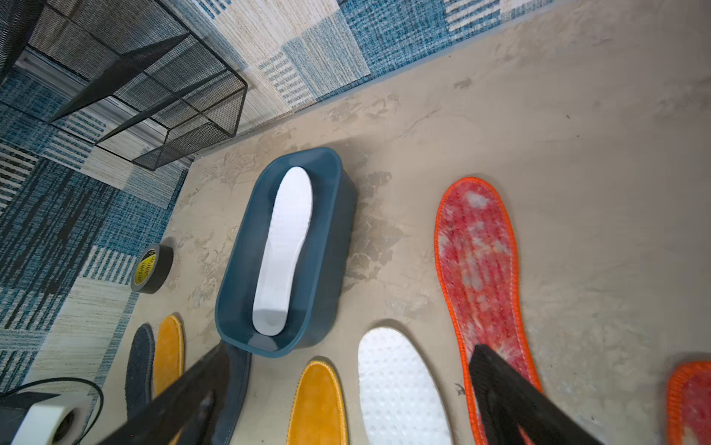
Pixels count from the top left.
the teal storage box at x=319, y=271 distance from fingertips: 7.0 inches
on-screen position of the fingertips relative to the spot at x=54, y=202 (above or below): below
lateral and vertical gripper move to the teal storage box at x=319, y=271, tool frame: left by 1.4 inches, down by 3.0 inches
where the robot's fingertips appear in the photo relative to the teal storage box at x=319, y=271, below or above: below
